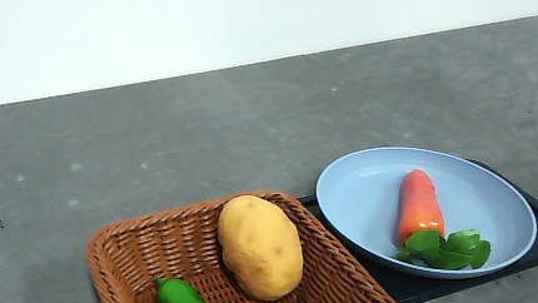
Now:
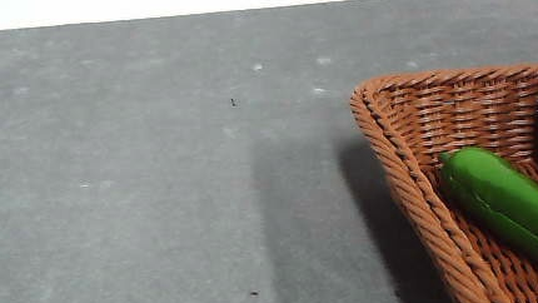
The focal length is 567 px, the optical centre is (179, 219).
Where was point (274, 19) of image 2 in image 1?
[31, 116]
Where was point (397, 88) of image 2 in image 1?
[120, 234]
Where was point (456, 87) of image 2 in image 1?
[161, 226]
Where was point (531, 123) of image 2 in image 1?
[214, 242]
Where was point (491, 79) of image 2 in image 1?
[184, 217]
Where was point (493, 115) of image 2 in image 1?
[190, 241]
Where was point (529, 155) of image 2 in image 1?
[217, 263]
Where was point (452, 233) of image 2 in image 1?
out of view
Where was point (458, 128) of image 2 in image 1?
[168, 253]
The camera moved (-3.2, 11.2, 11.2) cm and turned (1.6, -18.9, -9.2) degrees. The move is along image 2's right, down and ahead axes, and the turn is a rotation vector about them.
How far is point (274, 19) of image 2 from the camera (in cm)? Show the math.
Match in image 1: (31, 116)
Lens distortion: small
Without the rotation = (31, 116) rotated by (-1.6, 18.9, 9.2) degrees = (237, 128)
Shift in y = 128 − 19 = 109 px
Pixels from centre = 128 − 219 = -91 px
Depth = (focal length × move down − pixels from centre × move ahead) / shift = (567 × 11.2 − (-91) × 11.2) / 109 = (6350.4 − (-1019.2)) / 109 = 7369.6 / 109 = 67.6 cm
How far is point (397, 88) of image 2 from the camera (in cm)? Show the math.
Match in image 1: (120, 234)
Lens distortion: small
Without the rotation = (120, 234) rotated by (-1.6, 18.9, 9.2) degrees = (306, 256)
Shift in y = 256 − 88 = 168 px
Pixels from centre = 256 − 219 = 37 px
Depth = (focal length × move down − pixels from centre × move ahead) / shift = (567 × 11.2 − 37 × 11.2) / 168 = (6350.4 − 414.4) / 168 = 5936 / 168 = 35.3 cm
